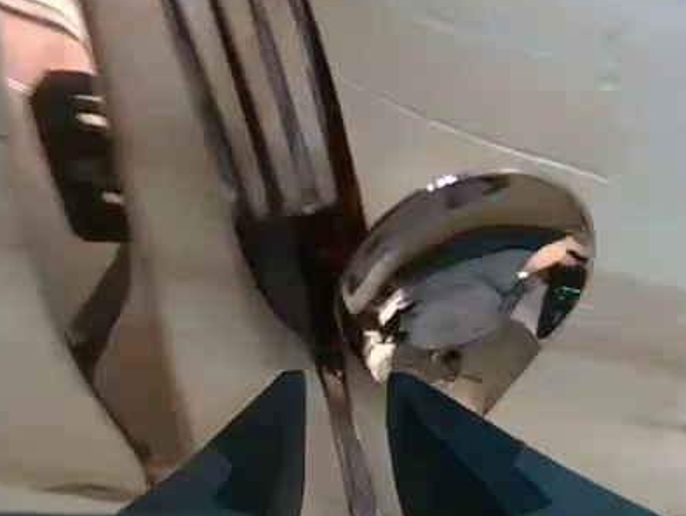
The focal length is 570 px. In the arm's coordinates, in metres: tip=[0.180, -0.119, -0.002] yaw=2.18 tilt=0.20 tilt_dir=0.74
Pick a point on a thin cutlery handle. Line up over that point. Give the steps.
Thin cutlery handle: at (340, 415)
Where the gripper would land: (337, 361)
Gap right in the picture ≈ 0.001 m
Gap up in the picture ≈ -0.015 m
Picture right, in the arm's axes = (cos(yaw), sin(yaw)) = (cos(2.18), sin(2.18)) = (-0.572, 0.820)
Picture up, in the arm's axes = (-sin(yaw), cos(yaw)) = (-0.820, -0.572)
Move = gap right × picture right + gap up × picture up = 0.001 × (-0.572, 0.820) + (-0.015) × (-0.820, -0.572) = (0.012, 0.009) m
New position = tip + move = (0.180, -0.119) + (0.012, 0.009) = (0.192, -0.110) m
Distance to move = √(0.012² + 0.009²) = 0.015 m
Lined up before moving (within 0.02 m)? 0.015 < 0.02, so yes
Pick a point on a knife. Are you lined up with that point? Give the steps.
Knife: at (70, 190)
Where the gripper would land: (337, 361)
Gap right in the picture ≈ -0.050 m
Gap up in the picture ≈ 0.037 m
Picture right, in the arm's axes = (cos(yaw), sin(yaw)) = (cos(2.18), sin(2.18)) = (-0.572, 0.820)
Picture up, in the arm's axes = (-sin(yaw), cos(yaw)) = (-0.820, -0.572)
Move = gap right × picture right + gap up × picture up = -0.050 × (-0.572, 0.820) + 0.037 × (-0.820, -0.572) = (-0.002, -0.062) m
New position = tip + move = (0.180, -0.119) + (-0.002, -0.062) = (0.178, -0.181) m
Distance to move = √((-0.002)² + (-0.062)²) = 0.062 m
Lined up (within 0.02 m)? 0.062 ≥ 0.02, so no
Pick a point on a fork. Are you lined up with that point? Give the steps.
Fork: at (291, 258)
Where the gripper would land: (337, 361)
Gap right in the picture ≈ -0.010 m
Gap up in the picture ≈ 0.024 m
Picture right, in the arm's axes = (cos(yaw), sin(yaw)) = (cos(2.18), sin(2.18)) = (-0.572, 0.820)
Picture up, in the arm's axes = (-sin(yaw), cos(yaw)) = (-0.820, -0.572)
Move = gap right × picture right + gap up × picture up = -0.010 × (-0.572, 0.820) + 0.024 × (-0.820, -0.572) = (-0.014, -0.022) m
New position = tip + move = (0.180, -0.119) + (-0.014, -0.022) = (0.166, -0.141) m
Distance to move = √((-0.014)² + (-0.022)²) = 0.026 m
Lined up (within 0.02 m)? 0.026 ≥ 0.02, so no
